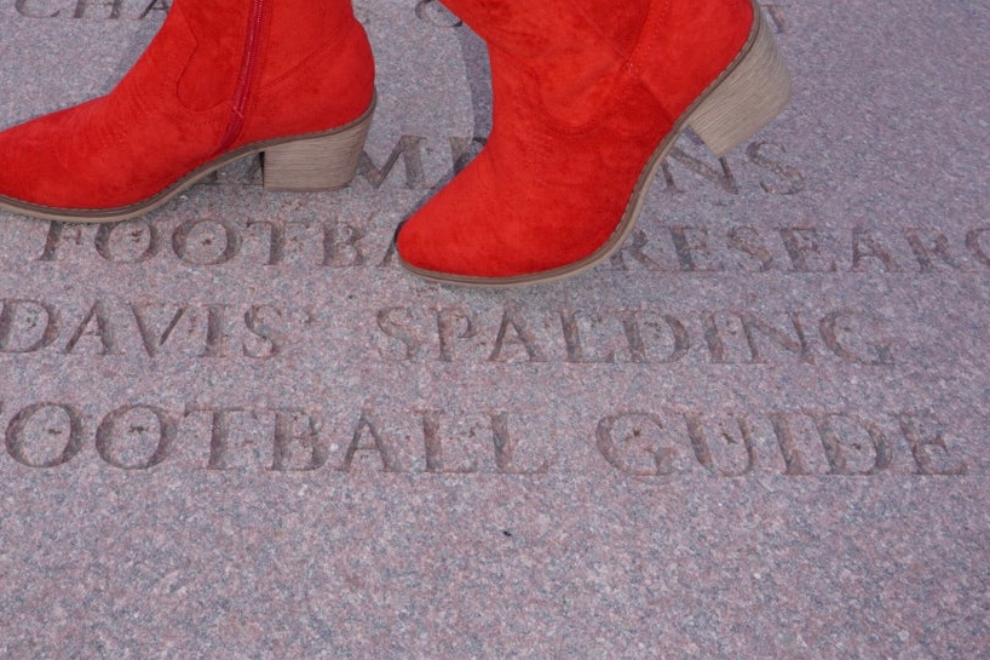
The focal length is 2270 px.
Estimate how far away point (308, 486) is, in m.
1.238
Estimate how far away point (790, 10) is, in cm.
169.2
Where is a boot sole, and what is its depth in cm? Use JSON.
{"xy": [280, 172], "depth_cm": 144.6}
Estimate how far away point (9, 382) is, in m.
1.291
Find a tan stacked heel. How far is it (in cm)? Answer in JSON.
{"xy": [743, 95], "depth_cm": 130.6}
